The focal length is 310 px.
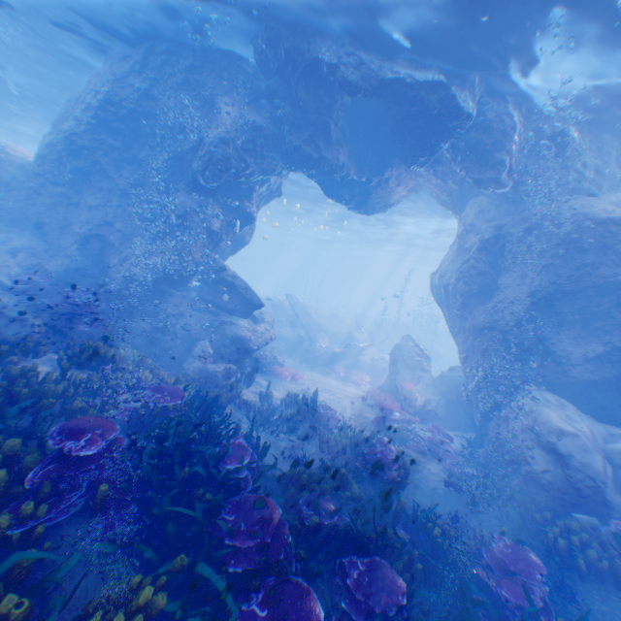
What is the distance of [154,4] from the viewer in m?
9.73

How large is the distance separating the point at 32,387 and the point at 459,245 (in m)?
15.5

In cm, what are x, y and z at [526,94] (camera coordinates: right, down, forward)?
(709, -709, 1020)

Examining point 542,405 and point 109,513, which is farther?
point 542,405

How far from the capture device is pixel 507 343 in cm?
1112

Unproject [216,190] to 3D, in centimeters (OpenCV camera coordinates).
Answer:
(-389, -498, 1291)

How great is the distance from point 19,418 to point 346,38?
12.4 meters

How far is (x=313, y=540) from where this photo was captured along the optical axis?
5.94 m

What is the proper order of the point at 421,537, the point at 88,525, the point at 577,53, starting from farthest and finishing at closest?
the point at 577,53 > the point at 421,537 > the point at 88,525

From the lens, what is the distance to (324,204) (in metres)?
29.4

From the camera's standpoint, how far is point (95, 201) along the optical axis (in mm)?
13070

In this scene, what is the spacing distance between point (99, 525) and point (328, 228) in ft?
131

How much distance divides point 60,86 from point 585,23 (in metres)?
22.7

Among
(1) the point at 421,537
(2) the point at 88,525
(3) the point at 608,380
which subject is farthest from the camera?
(3) the point at 608,380

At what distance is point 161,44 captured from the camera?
1135 centimetres

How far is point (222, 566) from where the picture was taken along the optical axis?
4.55 meters

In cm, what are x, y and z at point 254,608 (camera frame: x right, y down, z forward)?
(-71, 378, 393)

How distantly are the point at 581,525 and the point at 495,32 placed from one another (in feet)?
41.7

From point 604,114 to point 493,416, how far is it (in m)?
11.0

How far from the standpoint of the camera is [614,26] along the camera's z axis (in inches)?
293

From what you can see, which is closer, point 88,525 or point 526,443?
point 88,525

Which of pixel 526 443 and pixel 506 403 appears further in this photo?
pixel 506 403

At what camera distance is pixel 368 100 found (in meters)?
11.3
